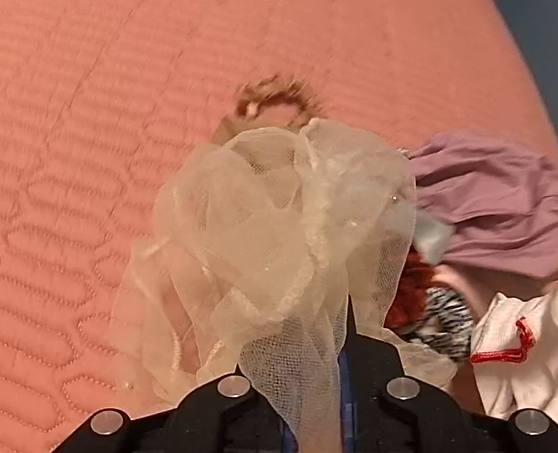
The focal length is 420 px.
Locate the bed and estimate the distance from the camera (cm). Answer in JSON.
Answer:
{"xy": [11, 97], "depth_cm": 26.3}

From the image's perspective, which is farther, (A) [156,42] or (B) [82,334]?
(A) [156,42]

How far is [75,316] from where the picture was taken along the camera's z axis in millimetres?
206

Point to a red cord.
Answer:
[500,358]

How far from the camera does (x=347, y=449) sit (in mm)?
67

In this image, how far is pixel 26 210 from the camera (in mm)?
227

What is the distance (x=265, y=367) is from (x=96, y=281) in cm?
16.7

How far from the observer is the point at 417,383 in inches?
3.04

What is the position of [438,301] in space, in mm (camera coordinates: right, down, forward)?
(88, 43, 220)

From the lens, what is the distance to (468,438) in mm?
61

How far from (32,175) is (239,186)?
20.4 cm

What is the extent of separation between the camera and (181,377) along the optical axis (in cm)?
12.3

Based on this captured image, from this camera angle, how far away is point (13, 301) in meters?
0.199

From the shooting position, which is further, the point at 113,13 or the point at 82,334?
the point at 113,13

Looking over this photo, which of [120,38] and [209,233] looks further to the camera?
[120,38]

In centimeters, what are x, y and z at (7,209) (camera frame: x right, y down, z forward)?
(-17.3, -0.8, 22.4)

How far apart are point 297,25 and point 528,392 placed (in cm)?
37.3

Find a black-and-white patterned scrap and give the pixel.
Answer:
[440, 320]

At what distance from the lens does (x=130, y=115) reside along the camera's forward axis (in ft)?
0.926

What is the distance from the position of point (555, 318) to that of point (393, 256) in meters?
0.085
